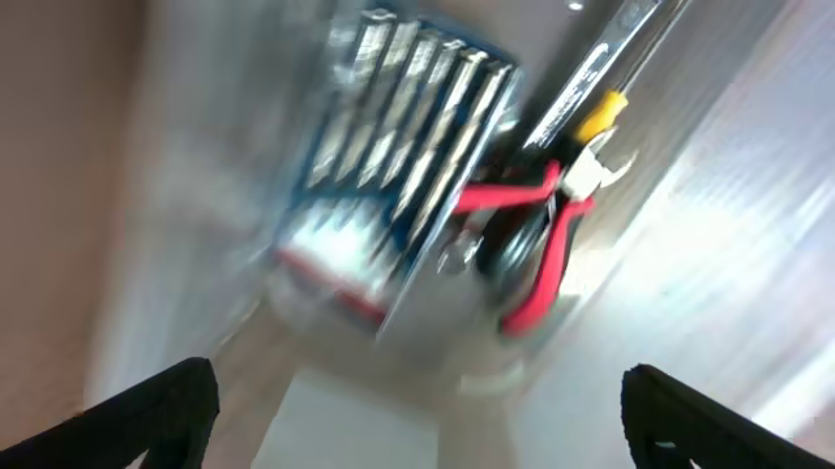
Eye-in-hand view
Counting only the direction the gripper points, the drill-bit case located at (393, 162) is ahead of the jaw tips by 125 mm.
In tool coordinates, the vertical delta from the gripper's pointing axis to the drill-bit case located at (393, 162) is 15 mm up.
The lateral offset of the drill-bit case located at (393, 162) from the gripper fingertips is 13 mm left.
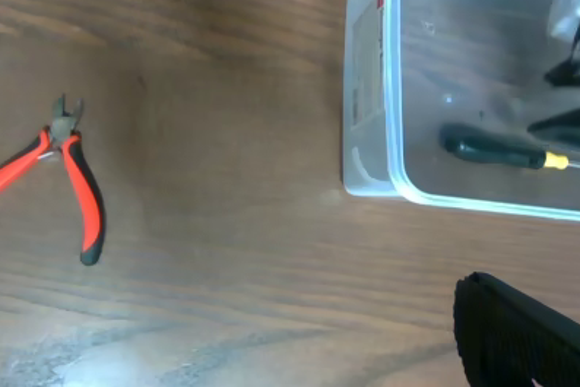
Counting only the direction the gripper points, the container located at (471, 69) is ahead of the jaw tips by 283 mm.
The lateral offset of the container located at (471, 69) from the gripper fingertips is 193 mm right.
